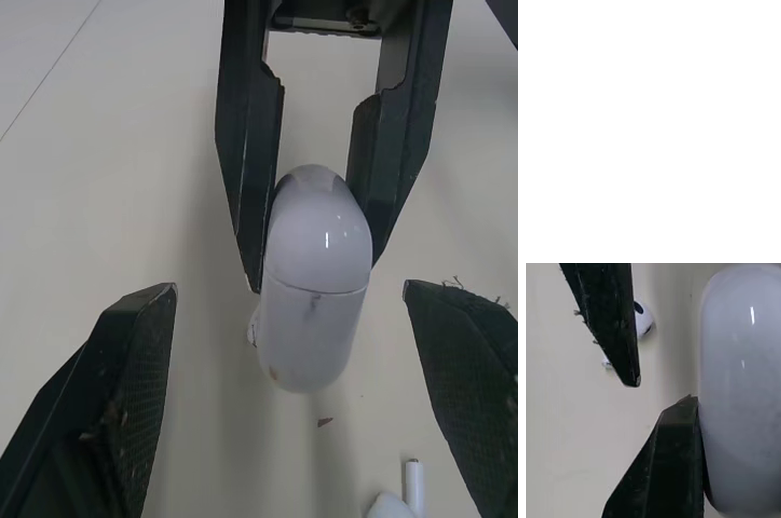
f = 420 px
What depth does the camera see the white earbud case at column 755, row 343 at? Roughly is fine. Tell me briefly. Its depth is about 7cm.
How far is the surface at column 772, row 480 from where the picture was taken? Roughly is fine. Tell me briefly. It's roughly 7cm from the lens.
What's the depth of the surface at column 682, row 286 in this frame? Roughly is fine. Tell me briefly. Approximately 18cm.
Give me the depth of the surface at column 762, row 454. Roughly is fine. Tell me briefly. The depth is 7cm.
